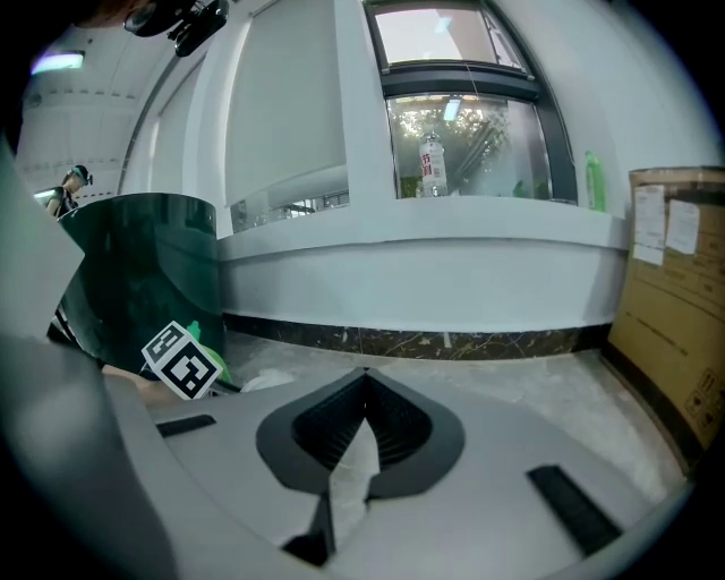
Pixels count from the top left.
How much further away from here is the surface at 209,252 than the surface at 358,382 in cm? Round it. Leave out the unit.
31
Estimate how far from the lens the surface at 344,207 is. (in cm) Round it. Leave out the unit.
39
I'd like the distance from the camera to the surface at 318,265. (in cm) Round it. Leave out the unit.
48
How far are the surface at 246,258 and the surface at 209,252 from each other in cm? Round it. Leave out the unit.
16
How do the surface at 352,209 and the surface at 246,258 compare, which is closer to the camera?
surface at 352,209
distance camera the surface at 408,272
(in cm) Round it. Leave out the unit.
41
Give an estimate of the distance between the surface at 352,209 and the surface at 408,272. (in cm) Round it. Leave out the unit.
21
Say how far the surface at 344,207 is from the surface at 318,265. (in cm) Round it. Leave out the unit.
18
